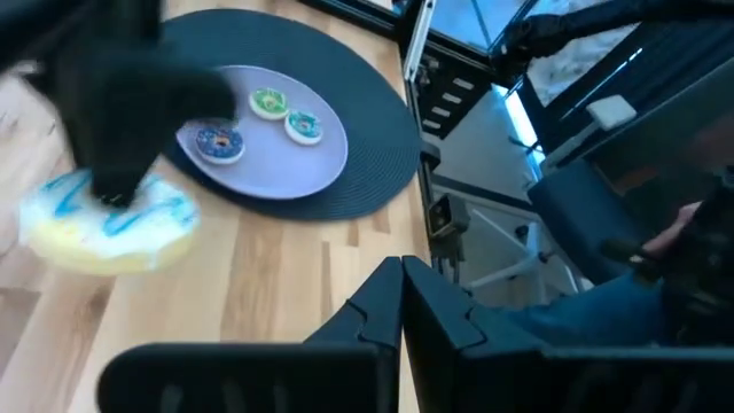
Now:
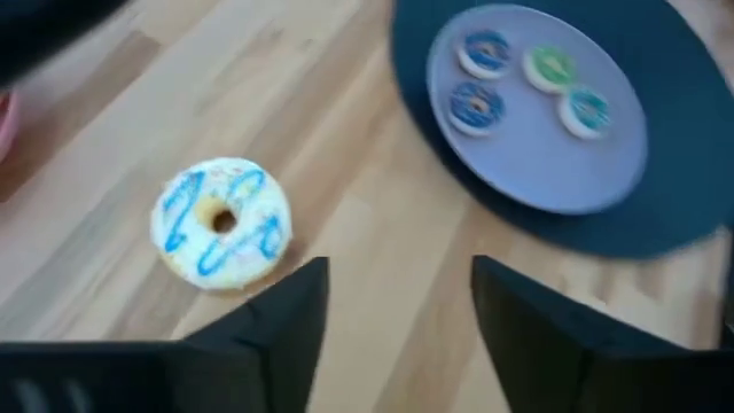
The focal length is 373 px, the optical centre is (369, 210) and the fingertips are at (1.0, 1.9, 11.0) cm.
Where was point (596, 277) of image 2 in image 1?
[347, 232]
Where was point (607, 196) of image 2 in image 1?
[334, 175]
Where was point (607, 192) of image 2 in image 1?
[333, 173]
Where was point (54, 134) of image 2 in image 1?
out of view
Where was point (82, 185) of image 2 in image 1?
out of view
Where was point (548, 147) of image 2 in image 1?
[286, 157]
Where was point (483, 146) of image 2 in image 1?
[236, 170]
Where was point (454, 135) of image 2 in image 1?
[211, 169]
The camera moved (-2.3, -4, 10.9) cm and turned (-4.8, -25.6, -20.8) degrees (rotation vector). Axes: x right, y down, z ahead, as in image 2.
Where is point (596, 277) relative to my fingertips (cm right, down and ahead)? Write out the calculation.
In image 1: (347, 232)
Lens distortion: small
With the camera's turn undone = (347, 232) rotated by (4.8, 25.6, 20.8) degrees = (516, 223)
Disparity in x = 516 − 596 = -80 px
Pixels from centre = 516 − 369 = 147 px
Depth = (focal length × move right − pixels from centre × move ahead) / disparity = (373 × (-2.3) − 147 × 10.9) / (-80) = (-857.9 − 1602.3) / (-80) = -2460.2 / (-80) = 30.8 cm
Right of the camera ≈ 19.0 cm
Down from the camera ≈ 5.6 cm
Offset = (right, down, depth) − fingertips = (19.0, 5.6, 30.8) − (1.0, 1.9, 11.0) = (18.0, 3.7, 19.8) cm
Between the fingers? no
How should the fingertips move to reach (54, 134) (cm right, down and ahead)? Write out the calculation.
In image 1: out of view, so can't triangulate
Depth ≈ 24.4 cm
Right of the camera ≈ -20.9 cm
Down from the camera ≈ -5.0 cm
Offset = (right, down, depth) − fingertips = (-20.9, -5.0, 24.4) − (1.0, 1.9, 11.0) = (-21.9, -6.9, 13.4) cm
Between the fingers? no
